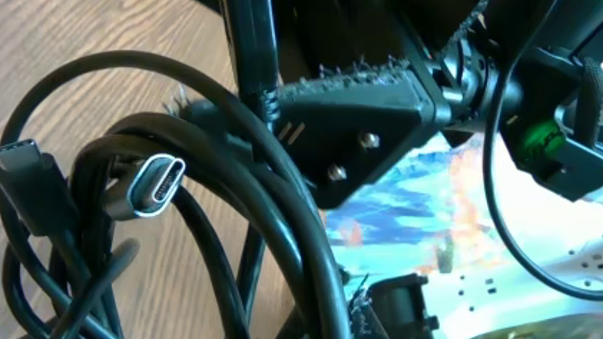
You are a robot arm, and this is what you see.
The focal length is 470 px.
- Please give distance of the USB-C plug at pixel (152, 182) from pixel (426, 163).
a) 23.0 inches b) 40.1 inches c) 7.6 inches d) 13.2 inches
- b
- Does pixel (347, 225) lie farther from the camera than the USB-C plug at pixel (152, 182)?
a) No b) Yes
- b
- distance from camera to pixel (153, 165)?
a) 2.6 inches b) 3.9 inches c) 5.8 inches d) 1.7 inches
- b
- What's the z-distance of pixel (378, 331) from the camera?
a) 3.0 inches b) 1.7 inches
- a
- Can you measure pixel (587, 22) to pixel (451, 7)?
a) 3.8 inches b) 1.5 inches c) 6.0 inches d) 2.4 inches
- a
